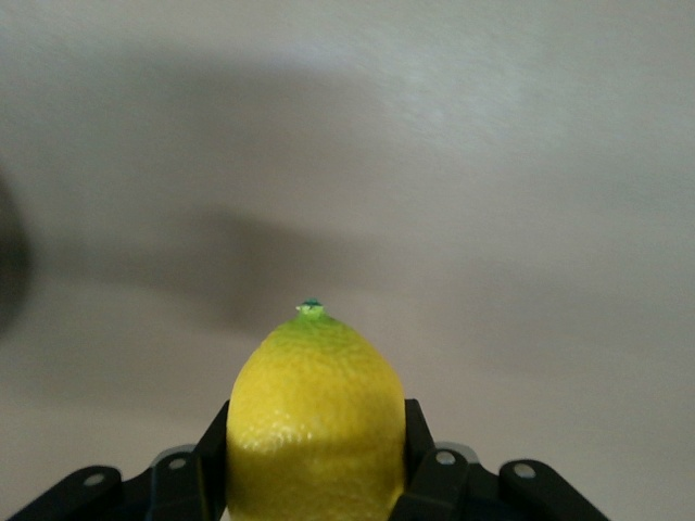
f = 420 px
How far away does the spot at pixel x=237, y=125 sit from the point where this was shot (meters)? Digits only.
0.25
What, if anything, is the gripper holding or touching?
The gripper is holding a yellow lemon between its two black fingers.
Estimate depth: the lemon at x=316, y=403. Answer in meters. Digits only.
0.12
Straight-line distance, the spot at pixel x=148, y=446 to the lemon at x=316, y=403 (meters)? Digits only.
0.29
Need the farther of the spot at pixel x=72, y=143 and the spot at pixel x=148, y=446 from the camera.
spot at pixel x=148, y=446
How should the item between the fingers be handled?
Grip firmly but gently, without squashing it.
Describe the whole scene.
A yellow lemon with a greenish tip sits between two black gripper fingers at the bottom of the view. Behind it is a plain, pale greyish surface with soft, blurry shadows. Part of a dark, rounded shape shows at the left edge.
